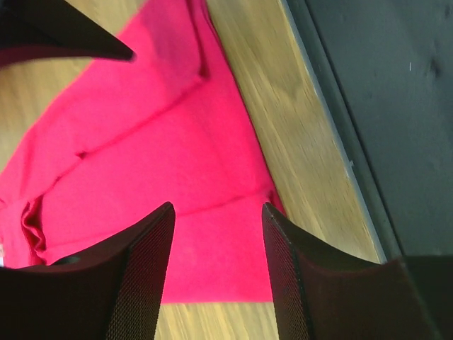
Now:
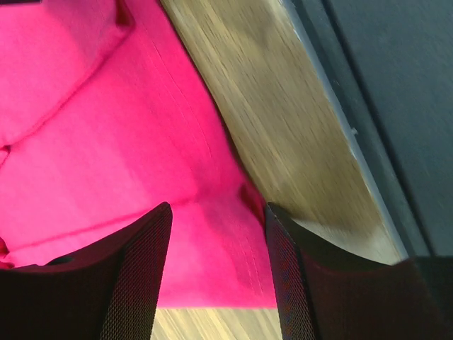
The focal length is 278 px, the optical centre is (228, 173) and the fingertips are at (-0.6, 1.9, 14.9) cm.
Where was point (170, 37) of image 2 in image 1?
[232, 87]
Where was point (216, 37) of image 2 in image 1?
[262, 89]
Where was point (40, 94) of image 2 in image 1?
[125, 117]
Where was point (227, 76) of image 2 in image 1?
[266, 116]
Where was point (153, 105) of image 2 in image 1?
[210, 131]
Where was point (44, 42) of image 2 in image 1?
[141, 82]
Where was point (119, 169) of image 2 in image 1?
[170, 178]
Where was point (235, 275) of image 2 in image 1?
[249, 271]
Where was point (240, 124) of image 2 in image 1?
[270, 149]
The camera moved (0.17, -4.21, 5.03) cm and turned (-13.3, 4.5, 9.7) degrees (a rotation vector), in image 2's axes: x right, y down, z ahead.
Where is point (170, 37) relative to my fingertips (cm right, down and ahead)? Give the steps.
In image 1: (232, 87)
Lens distortion: small
With the camera's turn undone = (232, 87) rotated by (13.3, -4.5, -9.7) degrees = (187, 12)
Disparity in y = 12 - 37 = -25 px
Pixels from centre = 12 - 173 = -161 px
Depth = (focal length · move down - pixels from centre · move ahead) / disparity = (278 · (-4.21) - (-161) · 5.03) / (-25) = (-1170.38 - (-809.83)) / (-25) = -360.55 / (-25) = 14.4 cm
Right of the camera = (x - centre x) · depth / focal length = (170 - 228) · 14.4 / 278 = -3.0 cm
Down from the camera = (y - centre y) · depth / focal length = (37 - 173) · 14.4 / 278 = -7.0 cm
From the fingertips = (right, down, depth) - fingertips = (-3.0, -7.0, 14.4) - (-0.6, 1.9, 14.9) = (-2.4, -8.9, -0.5) cm
Would the fingertips close on that exact spot? no
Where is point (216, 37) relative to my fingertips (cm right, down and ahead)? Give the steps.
In image 1: (262, 89)
Lens distortion: small
With the camera's turn undone = (262, 89) rotated by (13.3, -4.5, -9.7) degrees = (221, 9)
Disparity in y = 9 - 37 = -28 px
Pixels from centre = 9 - 173 = -164 px
Depth = (focal length · move down - pixels from centre · move ahead) / disparity = (278 · (-4.21) - (-164) · 5.03) / (-28) = (-1170.38 - (-824.92)) / (-28) = -345.46 / (-28) = 12.3 cm
Right of the camera = (x - centre x) · depth / focal length = (216 - 228) · 12.3 / 278 = -0.5 cm
Down from the camera = (y - centre y) · depth / focal length = (37 - 173) · 12.3 / 278 = -6.0 cm
From the fingertips = (right, down, depth) - fingertips = (-0.5, -6.0, 12.3) - (-0.6, 1.9, 14.9) = (0.1, -7.9, -2.6) cm
Would the fingertips close on that exact spot? no
